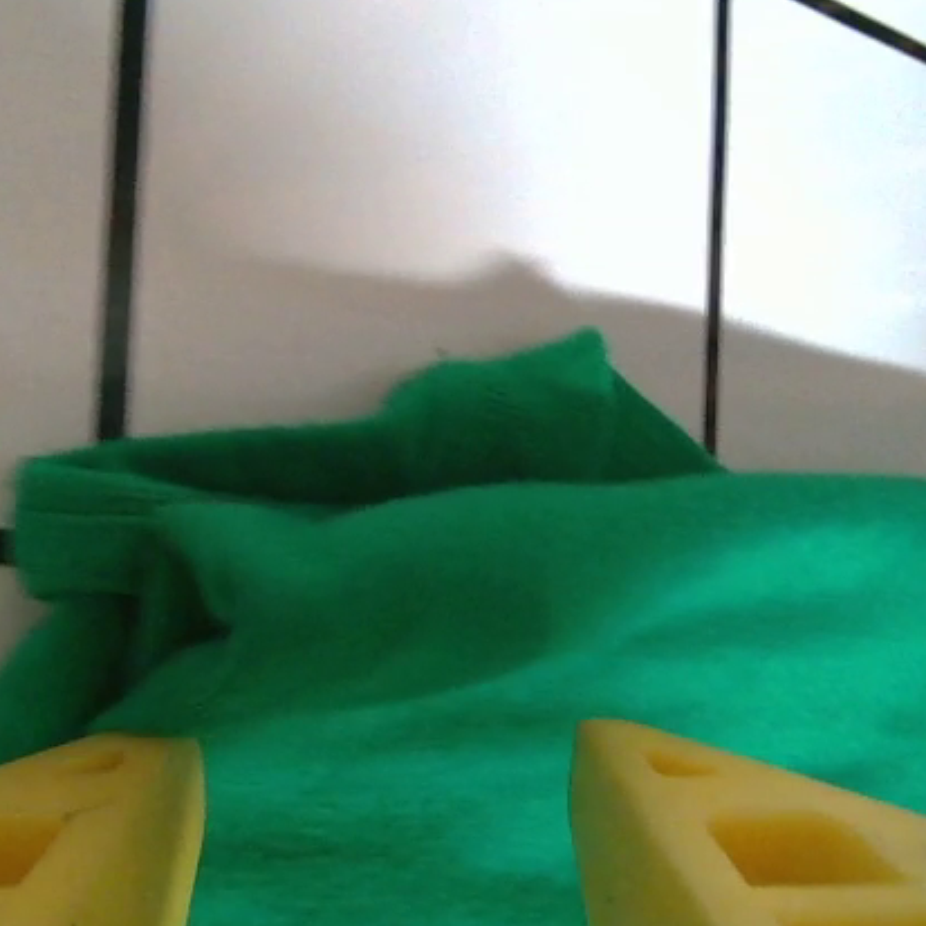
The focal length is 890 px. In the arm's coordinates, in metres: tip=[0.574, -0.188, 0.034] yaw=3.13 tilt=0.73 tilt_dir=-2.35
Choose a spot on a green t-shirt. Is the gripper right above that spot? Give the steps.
Green t-shirt: pixel (599, 588)
Spot straight below the gripper: (362, 750)
Error right in the image ≈ 0.025 m
Error up in the image ≈ 0.018 m
Image right, in the arm's axes = (cos(yaw), sin(yaw)) = (cos(3.13), sin(3.13)) = (-1.000, 0.012)
Image up, in the arm's axes = (-sin(yaw), cos(yaw)) = (-0.012, -1.000)
Move = error right · image right + error up · image up = 0.025 · (-1.000, 0.012) + 0.018 · (-0.012, -1.000) = (-0.025, -0.018) m
New position = tip + move = (0.574, -0.188) + (-0.025, -0.018) = (0.549, -0.206) m
Length of the move = √((-0.025)² + (-0.018)²) = 0.031 m
Lined up (within 0.02 m)? 0.031 ≥ 0.02, so no
